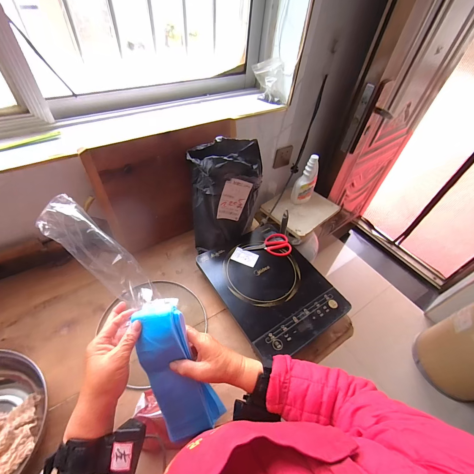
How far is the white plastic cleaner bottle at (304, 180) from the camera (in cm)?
101.4
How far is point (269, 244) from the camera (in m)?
0.74
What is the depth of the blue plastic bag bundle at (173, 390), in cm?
39.0
